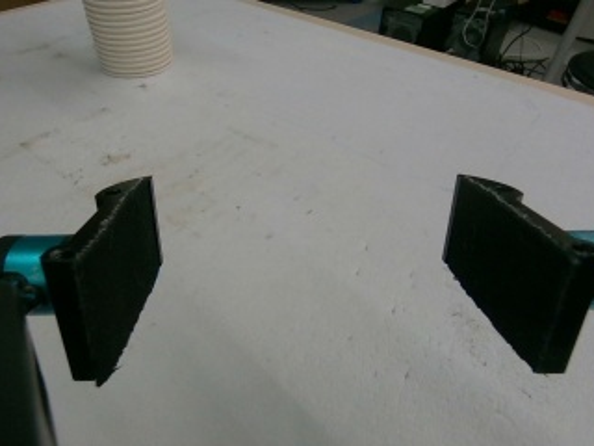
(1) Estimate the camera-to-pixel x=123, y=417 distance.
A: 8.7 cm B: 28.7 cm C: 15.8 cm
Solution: C: 15.8 cm
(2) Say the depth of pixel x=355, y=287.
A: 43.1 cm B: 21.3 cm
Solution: B: 21.3 cm
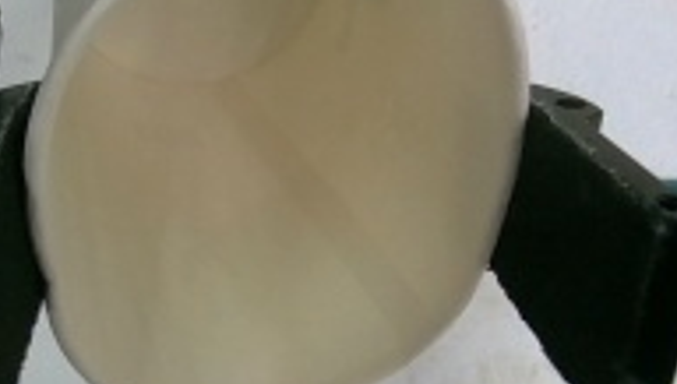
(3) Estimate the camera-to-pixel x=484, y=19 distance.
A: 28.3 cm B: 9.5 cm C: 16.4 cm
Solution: B: 9.5 cm
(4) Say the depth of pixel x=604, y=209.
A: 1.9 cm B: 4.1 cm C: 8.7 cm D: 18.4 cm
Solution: C: 8.7 cm
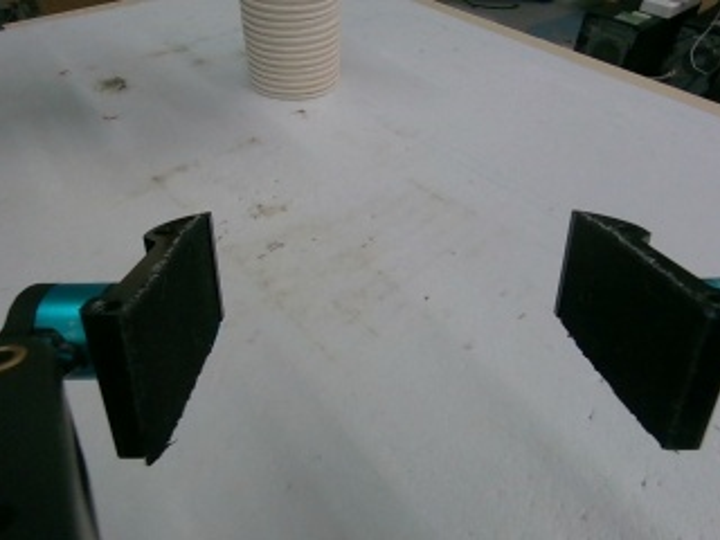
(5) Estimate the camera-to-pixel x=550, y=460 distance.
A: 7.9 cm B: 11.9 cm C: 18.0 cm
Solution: C: 18.0 cm
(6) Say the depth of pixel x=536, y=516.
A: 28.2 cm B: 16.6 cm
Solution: B: 16.6 cm
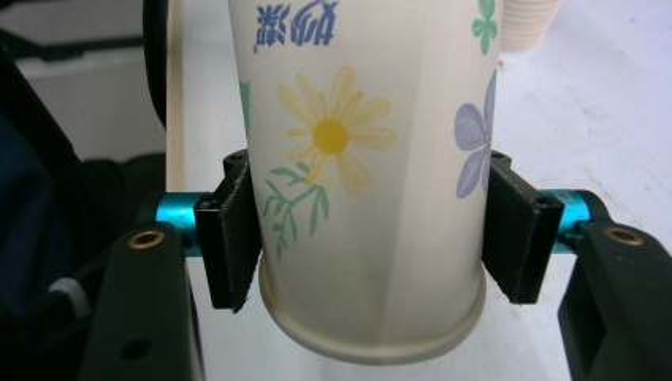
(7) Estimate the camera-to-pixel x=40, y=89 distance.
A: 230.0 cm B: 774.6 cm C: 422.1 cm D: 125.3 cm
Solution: D: 125.3 cm
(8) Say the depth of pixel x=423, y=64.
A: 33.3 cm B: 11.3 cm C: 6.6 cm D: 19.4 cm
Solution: C: 6.6 cm
